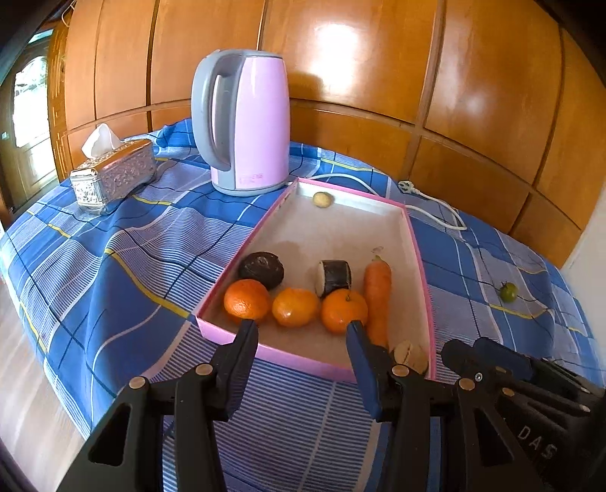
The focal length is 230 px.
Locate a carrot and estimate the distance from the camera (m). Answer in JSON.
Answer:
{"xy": [378, 299], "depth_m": 0.198}

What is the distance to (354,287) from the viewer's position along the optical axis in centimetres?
24.0

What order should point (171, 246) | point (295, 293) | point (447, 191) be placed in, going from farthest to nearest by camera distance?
point (447, 191), point (171, 246), point (295, 293)

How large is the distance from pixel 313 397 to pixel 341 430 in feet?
0.109

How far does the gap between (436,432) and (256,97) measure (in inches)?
17.07

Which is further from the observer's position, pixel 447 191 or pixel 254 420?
pixel 447 191

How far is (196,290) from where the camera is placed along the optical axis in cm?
20.9

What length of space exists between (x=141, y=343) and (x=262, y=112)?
323 millimetres

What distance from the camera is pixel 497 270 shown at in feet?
1.057

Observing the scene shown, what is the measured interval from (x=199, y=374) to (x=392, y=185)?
19.51 inches

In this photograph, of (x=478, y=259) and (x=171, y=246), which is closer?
(x=171, y=246)

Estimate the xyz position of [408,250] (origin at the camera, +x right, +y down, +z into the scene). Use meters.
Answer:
(0.139, -0.016, 0.280)

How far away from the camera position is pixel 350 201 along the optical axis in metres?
0.369

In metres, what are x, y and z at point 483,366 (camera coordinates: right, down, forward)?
(0.100, 0.056, 0.088)

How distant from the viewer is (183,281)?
0.212 meters

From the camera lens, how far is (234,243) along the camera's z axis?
0.896 feet

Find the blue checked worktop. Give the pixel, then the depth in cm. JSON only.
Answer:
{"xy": [114, 273], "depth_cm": 18.4}

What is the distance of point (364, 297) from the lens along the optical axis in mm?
211

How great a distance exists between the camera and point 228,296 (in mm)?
172
